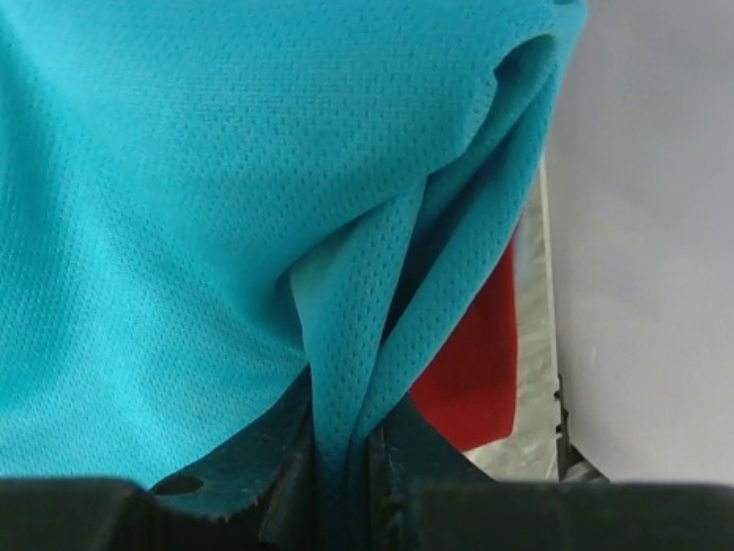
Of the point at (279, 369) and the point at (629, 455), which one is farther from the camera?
point at (629, 455)

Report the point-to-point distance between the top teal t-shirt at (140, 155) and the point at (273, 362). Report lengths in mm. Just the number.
53

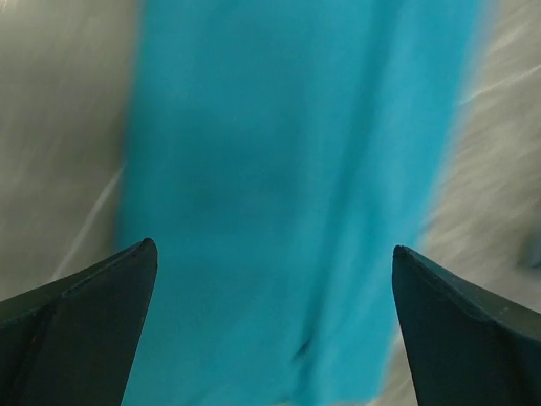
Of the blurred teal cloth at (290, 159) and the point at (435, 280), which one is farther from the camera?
blurred teal cloth at (290, 159)

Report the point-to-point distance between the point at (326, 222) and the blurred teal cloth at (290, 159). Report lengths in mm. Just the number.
56

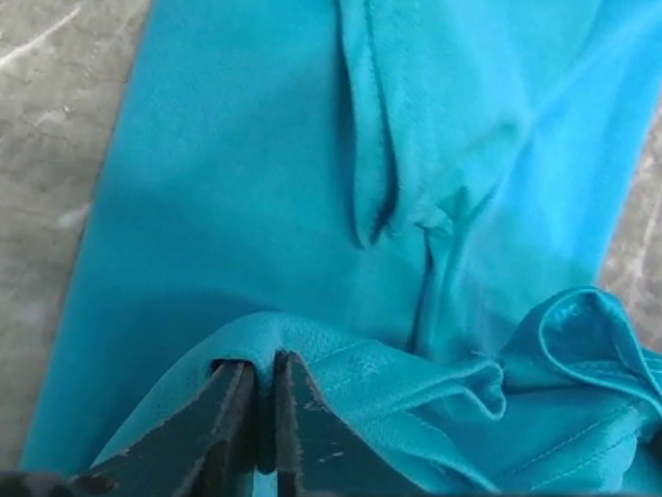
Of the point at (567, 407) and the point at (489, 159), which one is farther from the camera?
point at (489, 159)

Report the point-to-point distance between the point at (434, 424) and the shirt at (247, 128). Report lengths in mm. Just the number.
102

